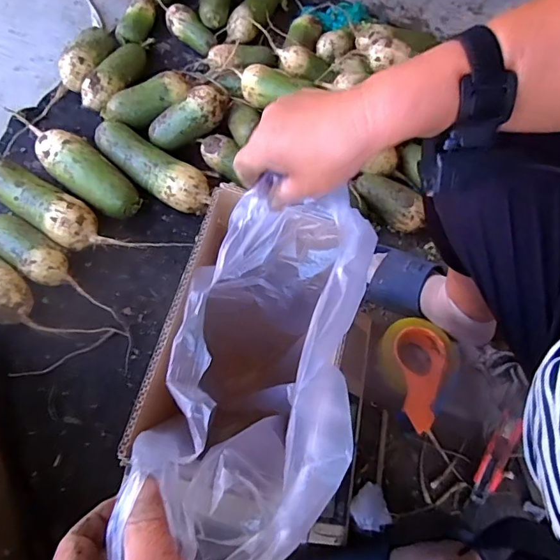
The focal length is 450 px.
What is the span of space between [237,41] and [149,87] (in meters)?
0.238

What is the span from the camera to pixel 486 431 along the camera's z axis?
0.730 metres

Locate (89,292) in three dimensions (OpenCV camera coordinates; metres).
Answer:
(-0.315, 0.021, 0.738)

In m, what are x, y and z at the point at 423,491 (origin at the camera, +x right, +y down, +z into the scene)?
(0.209, 0.311, 0.685)

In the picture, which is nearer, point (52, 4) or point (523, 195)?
point (523, 195)

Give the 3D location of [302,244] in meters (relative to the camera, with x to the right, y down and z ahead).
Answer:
(0.021, -0.035, 0.441)

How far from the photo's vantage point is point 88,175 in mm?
747

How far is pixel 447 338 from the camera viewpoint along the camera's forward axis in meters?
0.730

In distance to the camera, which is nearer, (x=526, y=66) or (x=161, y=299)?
(x=526, y=66)

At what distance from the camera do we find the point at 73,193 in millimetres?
773

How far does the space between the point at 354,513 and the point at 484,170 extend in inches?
20.28

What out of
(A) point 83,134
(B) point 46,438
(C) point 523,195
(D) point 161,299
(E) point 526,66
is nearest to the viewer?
(E) point 526,66

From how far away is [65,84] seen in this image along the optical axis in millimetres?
851

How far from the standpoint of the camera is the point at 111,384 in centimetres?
70.9

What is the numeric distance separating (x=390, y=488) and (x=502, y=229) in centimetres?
43.2

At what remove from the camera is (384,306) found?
753mm

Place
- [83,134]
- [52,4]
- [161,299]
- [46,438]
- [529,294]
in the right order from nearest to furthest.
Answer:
[529,294] < [46,438] < [161,299] < [83,134] < [52,4]

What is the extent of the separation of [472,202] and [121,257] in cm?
56.8

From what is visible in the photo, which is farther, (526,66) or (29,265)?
(29,265)

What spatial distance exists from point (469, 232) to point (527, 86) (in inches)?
6.78

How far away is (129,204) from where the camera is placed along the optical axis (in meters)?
0.767

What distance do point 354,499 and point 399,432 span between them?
0.403ft

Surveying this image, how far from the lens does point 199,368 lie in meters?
0.369
